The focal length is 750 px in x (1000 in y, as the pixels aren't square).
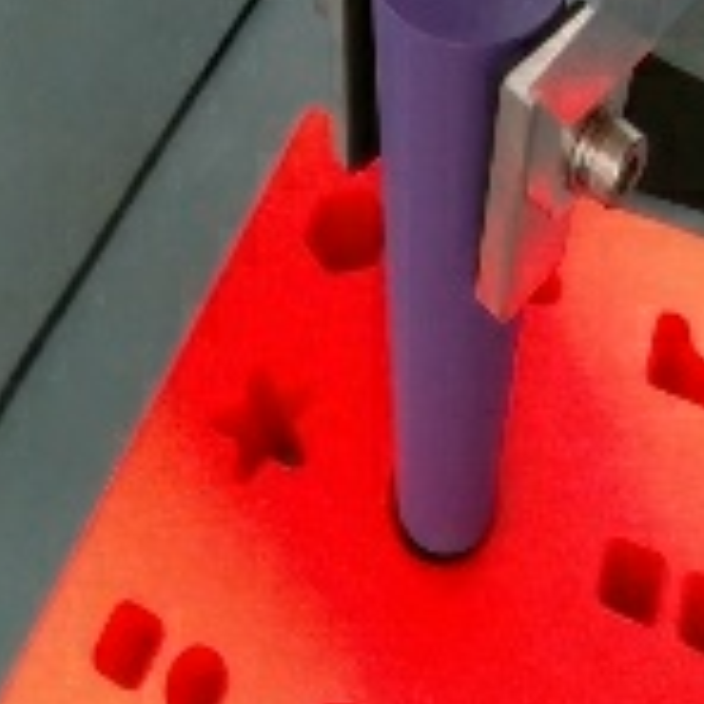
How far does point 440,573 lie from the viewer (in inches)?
9.16

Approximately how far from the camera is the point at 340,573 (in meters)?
0.24

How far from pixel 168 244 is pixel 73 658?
175 millimetres

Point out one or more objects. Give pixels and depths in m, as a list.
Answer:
- purple peg [444, 259]: 0.154 m
- red board [230, 668]: 0.229 m

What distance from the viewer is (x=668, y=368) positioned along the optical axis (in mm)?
274

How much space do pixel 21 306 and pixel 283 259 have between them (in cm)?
13.4

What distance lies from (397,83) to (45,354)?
269 mm

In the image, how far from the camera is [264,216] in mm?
306

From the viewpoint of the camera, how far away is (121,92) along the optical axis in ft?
1.26

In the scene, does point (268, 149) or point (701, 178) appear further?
point (268, 149)

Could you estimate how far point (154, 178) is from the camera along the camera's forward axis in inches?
15.44

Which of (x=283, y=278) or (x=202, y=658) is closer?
(x=202, y=658)

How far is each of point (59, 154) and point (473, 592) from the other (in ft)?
0.84

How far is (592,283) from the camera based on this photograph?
10.76 inches

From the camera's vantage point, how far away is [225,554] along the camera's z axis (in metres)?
0.24

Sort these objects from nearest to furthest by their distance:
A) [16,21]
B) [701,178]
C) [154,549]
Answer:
[154,549], [701,178], [16,21]

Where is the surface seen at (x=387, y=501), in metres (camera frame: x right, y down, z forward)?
(0.012, 0.037, 0.246)

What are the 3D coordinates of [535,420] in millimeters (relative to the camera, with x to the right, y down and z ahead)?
(63, 18, 252)
